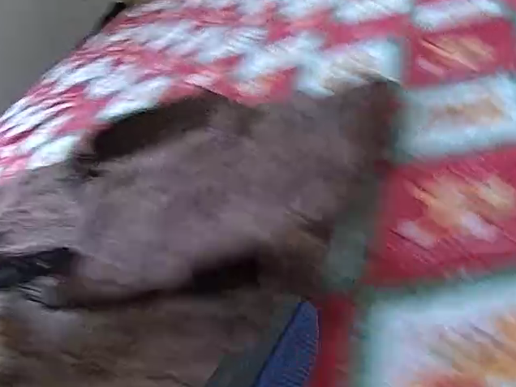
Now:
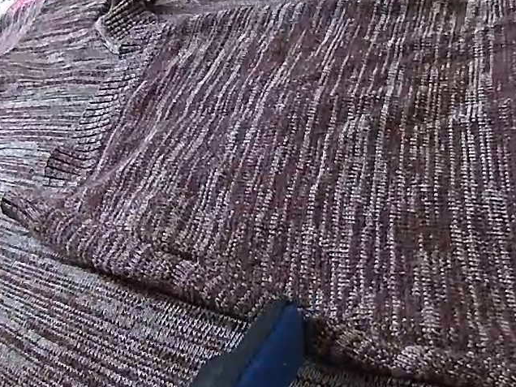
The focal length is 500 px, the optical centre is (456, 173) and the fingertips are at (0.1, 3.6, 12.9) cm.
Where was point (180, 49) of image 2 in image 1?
[119, 196]
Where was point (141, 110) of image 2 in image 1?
[101, 234]
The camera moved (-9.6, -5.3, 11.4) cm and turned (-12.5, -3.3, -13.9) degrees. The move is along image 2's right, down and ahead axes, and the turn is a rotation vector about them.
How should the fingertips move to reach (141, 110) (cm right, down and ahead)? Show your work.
Same point in image 1: (101, 234)
Lens distortion: significant, but it mostly cancels in the depth
Without the rotation = (101, 234) rotated by (12.5, 3.3, 13.9) degrees = (146, 43)
Disparity in y = 43 - 110 = -67 px
Pixels from centre = 43 - 173 = -130 px
Depth = (focal length × move down - pixels from centre × move ahead) / disparity = (500 × (-5.3) - (-130) × 11.4) / (-67) = (-2650 - (-1482)) / (-67) = -1168 / (-67) = 17.4 cm
Right of the camera ≈ -12.9 cm
Down from the camera ≈ -2.6 cm
Offset = (right, down, depth) - fingertips = (-12.9, -2.6, 17.4) - (0.1, 3.6, 12.9) = (-13.0, -6.2, 4.5) cm
Between the fingers? no
